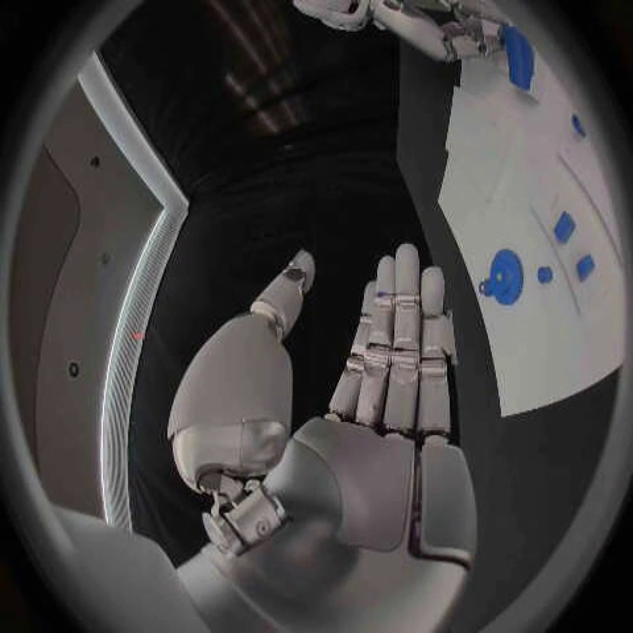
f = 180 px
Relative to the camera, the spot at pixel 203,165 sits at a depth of 114 cm.
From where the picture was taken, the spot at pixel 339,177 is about 98 cm away.
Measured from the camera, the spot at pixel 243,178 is 124 cm away.
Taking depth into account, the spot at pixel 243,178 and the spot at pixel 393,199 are 117 cm apart.
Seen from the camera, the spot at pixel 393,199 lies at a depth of 84 cm.
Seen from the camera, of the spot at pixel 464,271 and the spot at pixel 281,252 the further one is the spot at pixel 281,252.
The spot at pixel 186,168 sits 113 cm from the camera.
